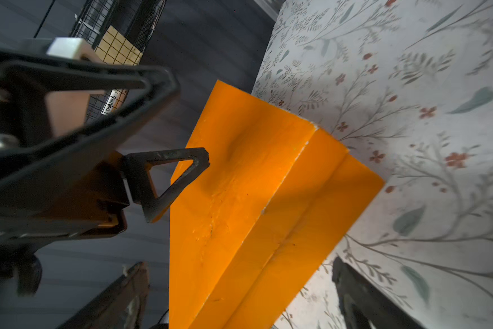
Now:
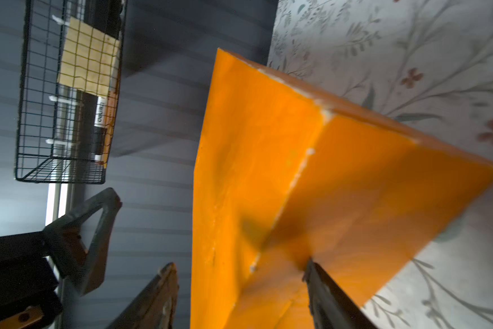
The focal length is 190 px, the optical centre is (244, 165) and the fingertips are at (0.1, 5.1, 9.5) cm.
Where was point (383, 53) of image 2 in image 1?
[329, 111]
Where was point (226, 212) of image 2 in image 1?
[228, 193]
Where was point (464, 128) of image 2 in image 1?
[364, 154]
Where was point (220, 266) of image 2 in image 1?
[222, 230]
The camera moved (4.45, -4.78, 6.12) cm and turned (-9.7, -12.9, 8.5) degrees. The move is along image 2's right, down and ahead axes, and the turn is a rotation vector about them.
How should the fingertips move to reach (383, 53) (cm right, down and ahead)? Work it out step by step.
In image 1: (329, 111)
Lens distortion: small
Corrected for the turn = (329, 111) rotated by (9.7, 12.9, -8.5) degrees = (383, 44)
Shift in y = 44 - 53 = -9 px, too small to triangulate
Depth by eye: about 16.6 cm
Right of the camera: about 12.3 cm
Down from the camera: about -9.1 cm
Offset = (right, down, depth) - fingertips = (12.3, -9.1, 16.6) - (0.1, 5.1, 9.5) = (12.2, -14.2, 7.1) cm
Between the fingers? no
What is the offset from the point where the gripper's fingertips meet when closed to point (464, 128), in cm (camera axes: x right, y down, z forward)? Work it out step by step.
In image 1: (364, 154)
Lens distortion: small
Corrected for the turn = (364, 154) rotated by (9.7, 12.9, -8.5) degrees = (435, 89)
Shift in y = 89 - 128 = -39 px
Pixels from centre = 89 - 165 = -76 px
Depth = (focal length * move down - pixels from centre * move ahead) / shift = (190 * (-4.78) - (-76) * 6.12) / (-39) = (-908.2 - (-465.12)) / (-39) = -443.08 / (-39) = 11.4 cm
Right of the camera: about 13.3 cm
Down from the camera: about -2.1 cm
Offset = (right, down, depth) - fingertips = (13.3, -2.1, 11.4) - (0.1, 5.1, 9.5) = (13.2, -7.2, 1.9) cm
Between the fingers? no
